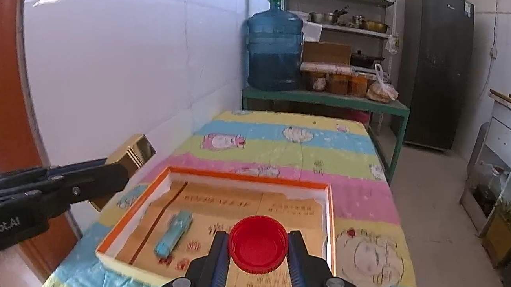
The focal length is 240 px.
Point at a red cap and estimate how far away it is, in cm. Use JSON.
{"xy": [258, 240], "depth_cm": 12.2}
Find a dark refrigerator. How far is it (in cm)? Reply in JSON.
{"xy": [437, 42], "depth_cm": 134.0}
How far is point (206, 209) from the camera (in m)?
0.383
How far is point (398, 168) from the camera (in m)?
1.558
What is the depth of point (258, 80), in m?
1.126
